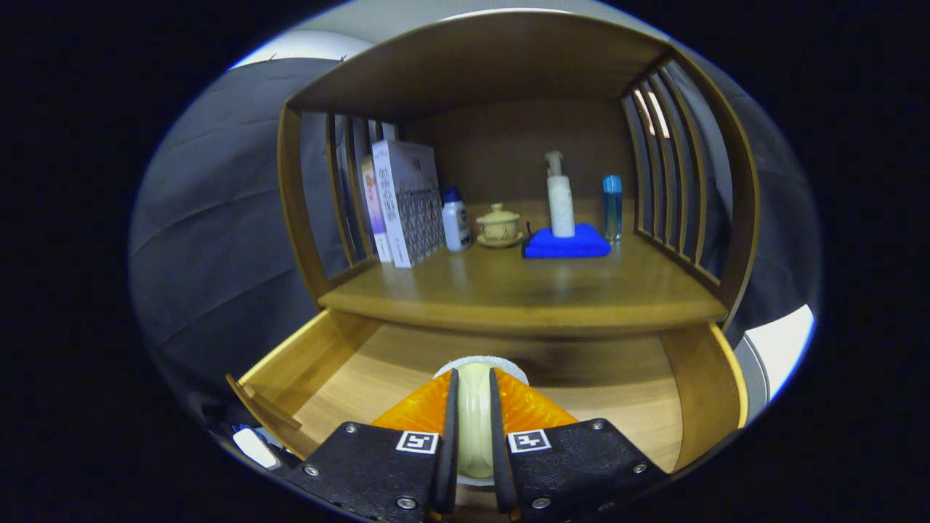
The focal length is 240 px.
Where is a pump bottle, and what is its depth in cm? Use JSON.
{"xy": [560, 196], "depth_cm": 38.3}
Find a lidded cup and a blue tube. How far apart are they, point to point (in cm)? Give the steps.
Lidded cup: pixel (498, 224), depth: about 39.6 cm
Blue tube: pixel (612, 207), depth: about 35.3 cm
Difference in the image plane: about 20.5 cm
Depth difference = 39.6 - 35.3 = 4.3 cm
Distance = sqrt(difference in the image plane^2 + depth difference^2) = sqrt(20.5^2 + 4.3^2) = 20.9 cm
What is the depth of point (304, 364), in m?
0.248
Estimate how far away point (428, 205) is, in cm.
43.9
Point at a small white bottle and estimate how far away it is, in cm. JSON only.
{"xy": [455, 221], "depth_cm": 41.0}
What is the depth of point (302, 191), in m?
0.262
